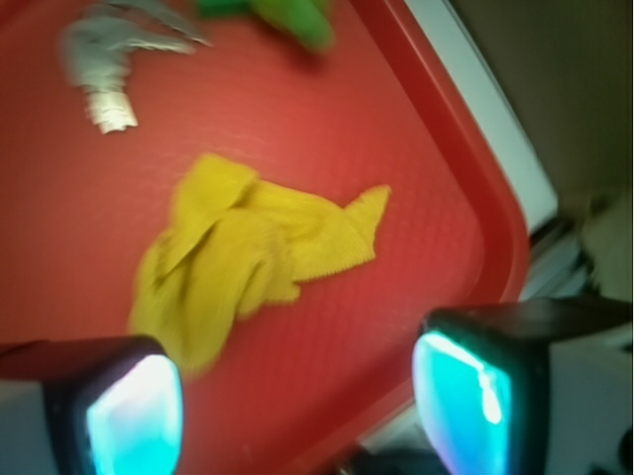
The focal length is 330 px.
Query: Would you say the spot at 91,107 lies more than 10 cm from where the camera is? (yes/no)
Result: Yes.
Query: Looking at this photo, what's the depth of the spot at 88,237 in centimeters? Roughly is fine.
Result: 16
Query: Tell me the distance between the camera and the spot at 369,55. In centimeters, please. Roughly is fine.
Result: 18
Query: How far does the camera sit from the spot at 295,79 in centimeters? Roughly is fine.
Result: 17
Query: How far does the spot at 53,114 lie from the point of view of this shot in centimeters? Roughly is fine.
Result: 16
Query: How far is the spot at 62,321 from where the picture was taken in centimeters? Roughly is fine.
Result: 16
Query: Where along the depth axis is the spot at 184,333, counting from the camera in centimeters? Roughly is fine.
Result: 16
